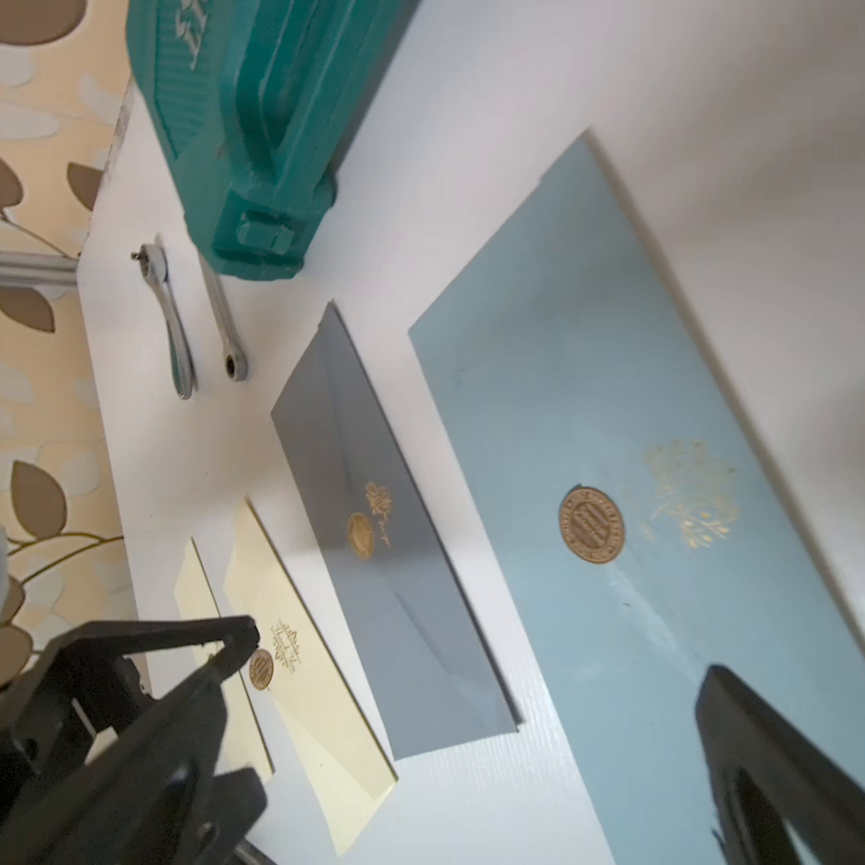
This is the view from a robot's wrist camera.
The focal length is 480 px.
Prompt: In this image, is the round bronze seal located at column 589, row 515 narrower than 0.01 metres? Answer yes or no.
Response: No

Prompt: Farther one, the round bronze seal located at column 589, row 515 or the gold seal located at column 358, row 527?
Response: The gold seal

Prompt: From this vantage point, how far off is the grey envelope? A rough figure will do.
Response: 0.25 metres

